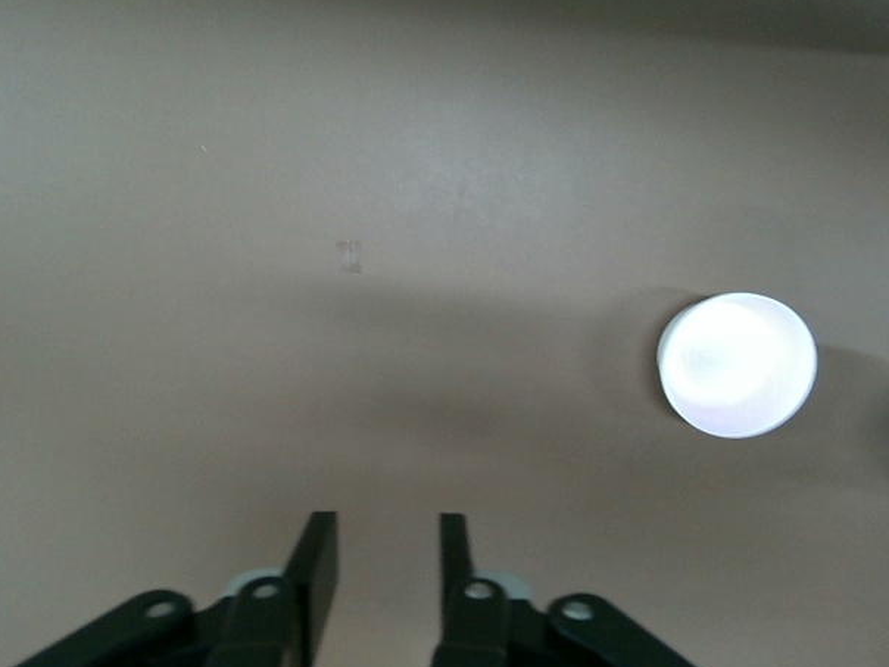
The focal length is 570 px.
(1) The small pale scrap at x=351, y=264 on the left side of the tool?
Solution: Yes.
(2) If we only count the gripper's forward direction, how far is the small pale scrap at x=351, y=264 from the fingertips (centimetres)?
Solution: Roughly 35.9 cm.
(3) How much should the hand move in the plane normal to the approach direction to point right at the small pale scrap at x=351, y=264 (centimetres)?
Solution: 5.5 cm to the left; 8.9 cm up.
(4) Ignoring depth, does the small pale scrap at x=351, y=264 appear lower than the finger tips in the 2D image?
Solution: No.
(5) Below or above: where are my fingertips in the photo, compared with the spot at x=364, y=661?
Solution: Above.
